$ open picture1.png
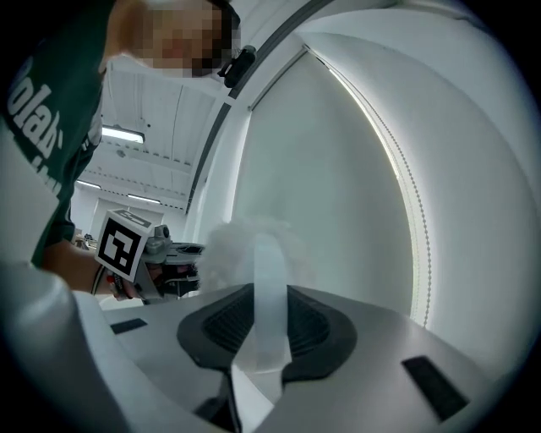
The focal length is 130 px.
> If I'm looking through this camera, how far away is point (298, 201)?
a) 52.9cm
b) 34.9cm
b
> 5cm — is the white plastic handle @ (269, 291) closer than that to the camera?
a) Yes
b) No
b
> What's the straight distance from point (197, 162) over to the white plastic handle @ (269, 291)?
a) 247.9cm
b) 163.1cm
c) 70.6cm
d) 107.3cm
a
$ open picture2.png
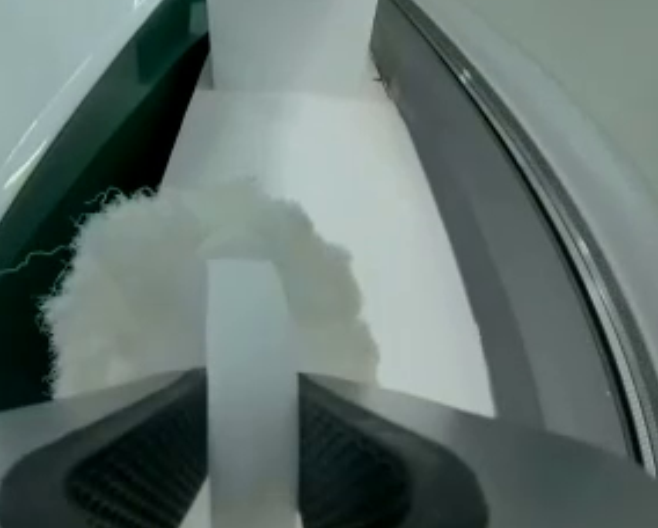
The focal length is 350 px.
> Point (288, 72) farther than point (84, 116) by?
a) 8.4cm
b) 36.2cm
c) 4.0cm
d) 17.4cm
d
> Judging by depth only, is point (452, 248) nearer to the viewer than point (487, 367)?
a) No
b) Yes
a
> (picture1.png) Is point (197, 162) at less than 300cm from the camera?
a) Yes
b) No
a
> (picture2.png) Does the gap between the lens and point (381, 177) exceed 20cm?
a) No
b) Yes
b
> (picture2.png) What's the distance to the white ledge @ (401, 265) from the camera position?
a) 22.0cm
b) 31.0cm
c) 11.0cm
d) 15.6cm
b
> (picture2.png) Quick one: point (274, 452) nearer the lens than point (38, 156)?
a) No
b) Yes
b
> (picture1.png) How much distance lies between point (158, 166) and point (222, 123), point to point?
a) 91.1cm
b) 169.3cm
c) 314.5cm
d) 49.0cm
b
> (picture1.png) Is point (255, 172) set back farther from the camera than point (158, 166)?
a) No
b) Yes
a
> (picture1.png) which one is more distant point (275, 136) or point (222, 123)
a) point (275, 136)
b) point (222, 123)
b
